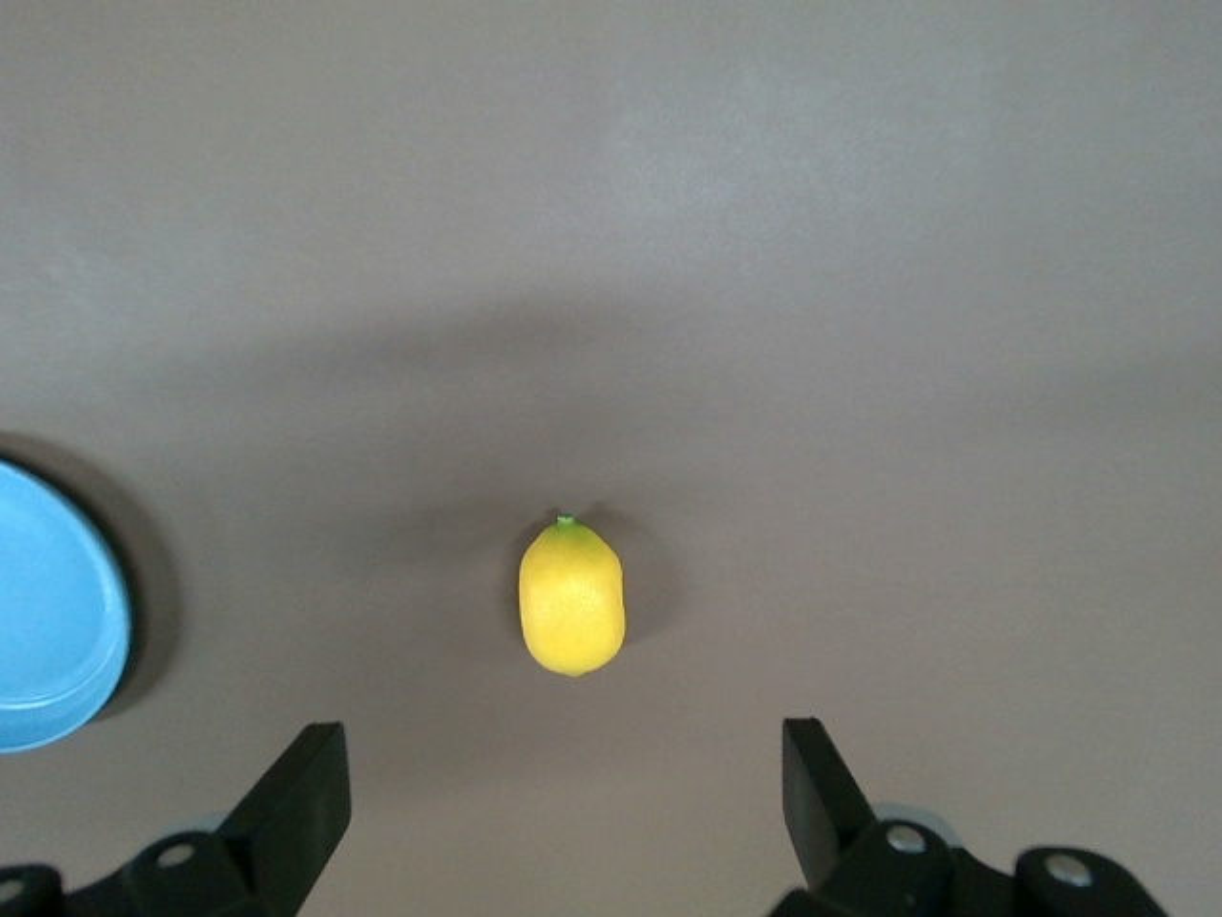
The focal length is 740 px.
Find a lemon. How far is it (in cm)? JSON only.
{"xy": [569, 577], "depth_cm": 39.6}
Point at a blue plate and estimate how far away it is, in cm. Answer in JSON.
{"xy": [65, 610], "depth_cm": 44.5}
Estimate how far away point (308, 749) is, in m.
0.135
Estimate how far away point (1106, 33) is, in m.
0.368
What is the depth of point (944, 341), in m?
0.411
